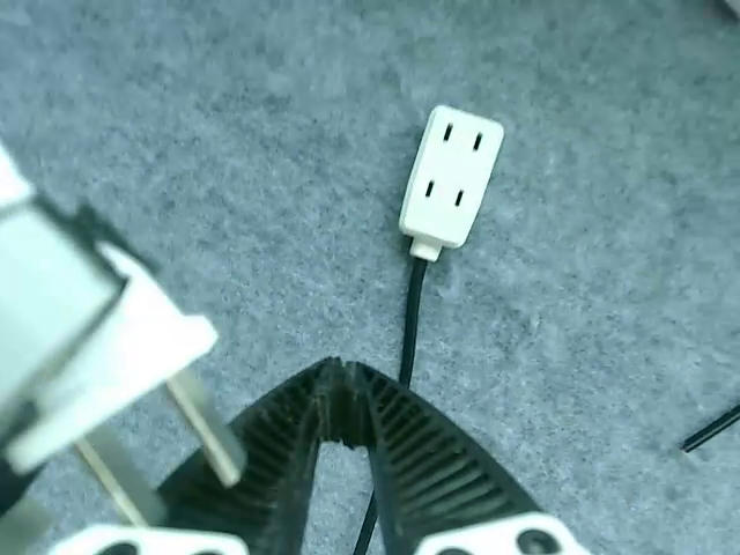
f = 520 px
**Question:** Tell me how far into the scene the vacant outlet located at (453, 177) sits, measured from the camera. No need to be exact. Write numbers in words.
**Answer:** eight inches

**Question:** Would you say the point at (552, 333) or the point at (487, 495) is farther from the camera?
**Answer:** the point at (552, 333)

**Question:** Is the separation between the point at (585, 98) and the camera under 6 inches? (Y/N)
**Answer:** N

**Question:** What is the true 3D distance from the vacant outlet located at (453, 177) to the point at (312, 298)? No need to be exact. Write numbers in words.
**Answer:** three inches

